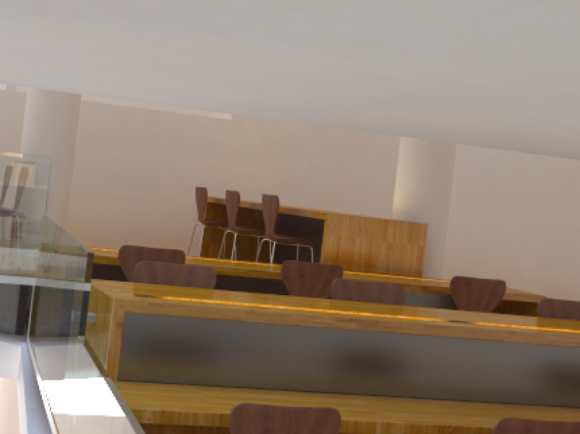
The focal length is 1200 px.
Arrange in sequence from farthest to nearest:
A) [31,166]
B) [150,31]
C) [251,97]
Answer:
[31,166]
[251,97]
[150,31]

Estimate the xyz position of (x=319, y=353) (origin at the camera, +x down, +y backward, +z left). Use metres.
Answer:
(0.55, -4.85, -0.12)

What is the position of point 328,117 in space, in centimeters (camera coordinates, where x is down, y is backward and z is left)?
(-21, -251, -8)

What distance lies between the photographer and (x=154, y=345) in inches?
182

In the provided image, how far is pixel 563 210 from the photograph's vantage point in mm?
10111

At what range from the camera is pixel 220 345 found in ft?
15.5

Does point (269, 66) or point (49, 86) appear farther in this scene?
point (49, 86)

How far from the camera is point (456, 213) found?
11.9 metres

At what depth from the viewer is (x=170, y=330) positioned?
4644 millimetres

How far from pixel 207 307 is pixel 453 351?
3.60ft

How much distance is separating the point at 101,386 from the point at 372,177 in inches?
346

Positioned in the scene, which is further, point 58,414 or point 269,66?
point 58,414

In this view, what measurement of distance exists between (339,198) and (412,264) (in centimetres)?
378

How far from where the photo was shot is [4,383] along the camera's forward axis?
30.6ft

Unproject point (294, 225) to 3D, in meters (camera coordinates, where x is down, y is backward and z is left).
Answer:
(0.08, -10.98, -0.04)

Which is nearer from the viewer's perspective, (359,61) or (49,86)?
(359,61)

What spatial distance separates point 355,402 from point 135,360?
87 cm

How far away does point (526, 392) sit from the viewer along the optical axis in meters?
5.18

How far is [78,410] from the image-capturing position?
165 inches

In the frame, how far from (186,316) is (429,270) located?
455 centimetres

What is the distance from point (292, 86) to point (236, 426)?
2.21 m

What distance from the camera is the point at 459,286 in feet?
24.4

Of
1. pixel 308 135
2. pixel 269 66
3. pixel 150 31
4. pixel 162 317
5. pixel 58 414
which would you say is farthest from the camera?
pixel 308 135
